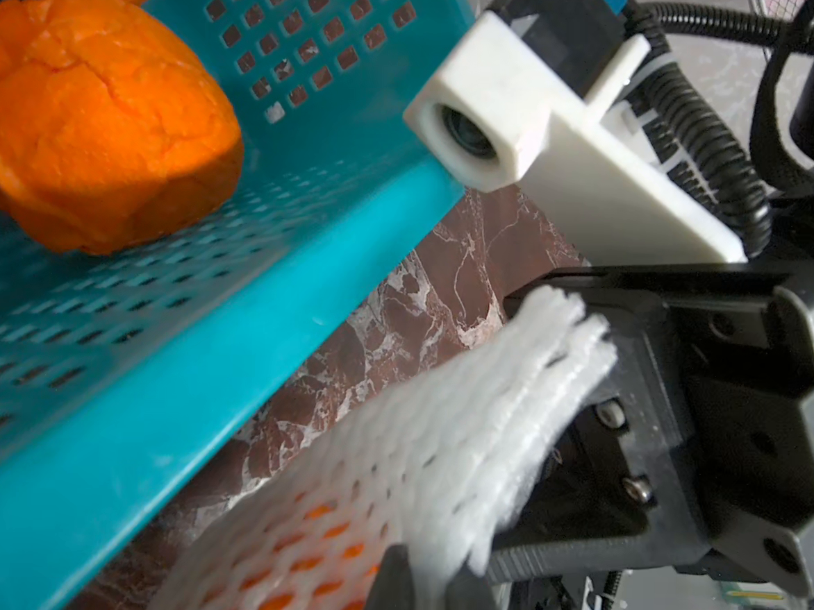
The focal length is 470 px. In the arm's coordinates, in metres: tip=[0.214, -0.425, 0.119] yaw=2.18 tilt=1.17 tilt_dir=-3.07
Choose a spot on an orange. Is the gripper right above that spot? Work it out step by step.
Orange: at (271, 608)
Spot straight below the gripper: (189, 557)
Gap right in the picture ≈ -0.026 m (as if seen from straight overhead; perspective puts the point's pixel right of the landing spot)
Gap up in the picture ≈ -0.005 m
Picture right, in the arm's axes = (cos(yaw), sin(yaw)) = (cos(2.18), sin(2.18)) = (-0.572, 0.820)
Picture up, in the arm's axes = (-sin(yaw), cos(yaw)) = (-0.820, -0.572)
Move = gap right * picture right + gap up * picture up = -0.026 * (-0.572, 0.820) + (-0.005) * (-0.820, -0.572) = (0.019, -0.018) m
Goal = tip + move = (0.214, -0.425) + (0.019, -0.018) = (0.233, -0.443) m
Length of the move = sqrt(0.019^2 + (-0.018)^2) = 0.026 m
Lined up (within 0.02 m)? 0.026 >= 0.02, so no
